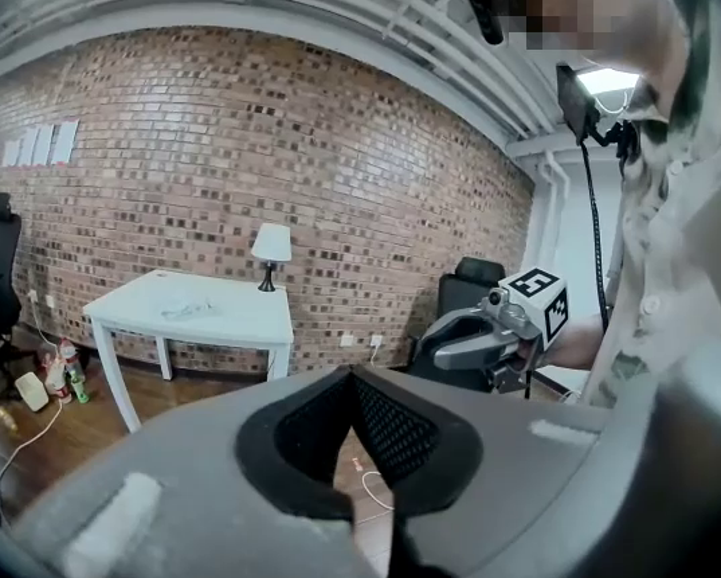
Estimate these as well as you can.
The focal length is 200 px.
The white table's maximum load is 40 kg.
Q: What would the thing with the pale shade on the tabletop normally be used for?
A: It is a lamp, normally used to give light.
Q: Figure out whether the spot at (441, 152) or the lamp at (270, 246) is nearer the camera.
A: the lamp at (270, 246)
Q: Camera distance of the spot at (340, 304)? Round it.
A: 4 feet
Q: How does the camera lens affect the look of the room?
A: Wide-angle, fisheye-like distortion
Q: I want to know how far the spot at (353, 352) is from the camera. Round it.
A: 5 feet
Q: How far from the camera would you say the white table at (236, 321) is? Round it.
A: 2 feet
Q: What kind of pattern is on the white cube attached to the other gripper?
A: Black square fiducial-style markers
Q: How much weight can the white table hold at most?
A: The white table can hold at most 40 kg.
